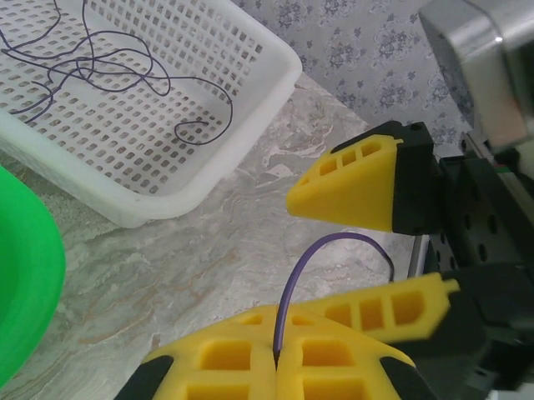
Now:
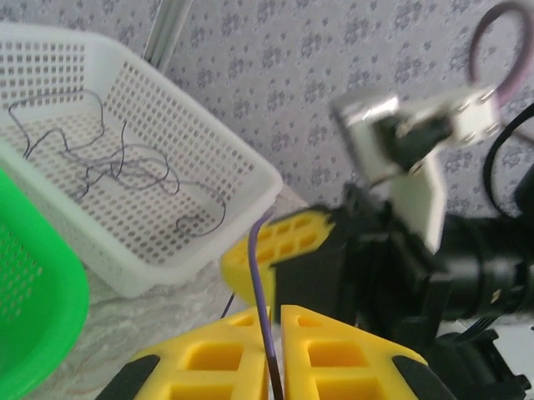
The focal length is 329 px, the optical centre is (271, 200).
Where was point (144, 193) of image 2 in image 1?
[129, 97]
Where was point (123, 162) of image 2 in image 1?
[94, 58]
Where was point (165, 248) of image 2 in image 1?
[166, 163]
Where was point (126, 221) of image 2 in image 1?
[112, 134]
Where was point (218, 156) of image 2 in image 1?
[215, 38]
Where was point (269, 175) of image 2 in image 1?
[283, 58]
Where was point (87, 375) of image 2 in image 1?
[98, 321]
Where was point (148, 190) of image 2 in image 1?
[133, 92]
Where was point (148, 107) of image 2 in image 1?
out of view
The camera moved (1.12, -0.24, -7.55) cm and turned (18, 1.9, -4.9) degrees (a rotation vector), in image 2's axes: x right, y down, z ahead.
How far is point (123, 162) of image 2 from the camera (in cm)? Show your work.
Same point in image 1: (94, 58)
Lens distortion: small
Without the rotation = (94, 58) rotated by (-18, -1.9, 4.9) degrees = (103, 154)
Disparity in x = 103 - 123 = -20 px
Pixels from centre = 103 - 271 = -168 px
Depth = (focal length * move right - pixels from centre * move ahead) / disparity = (329 * 1.12 - (-168) * (-7.55)) / (-20) = (368.48 - 1268.4) / (-20) = -899.92 / (-20) = 45.0 cm
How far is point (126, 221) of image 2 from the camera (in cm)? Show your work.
Same point in image 1: (112, 134)
Lens distortion: small
Without the rotation = (112, 134) rotated by (-18, -1.9, 4.9) degrees = (103, 224)
Disparity in x = 103 - 126 = -23 px
Pixels from centre = 103 - 271 = -168 px
Depth = (focal length * move right - pixels from centre * move ahead) / disparity = (329 * 1.12 - (-168) * (-7.55)) / (-23) = (368.48 - 1268.4) / (-23) = -899.92 / (-23) = 39.1 cm
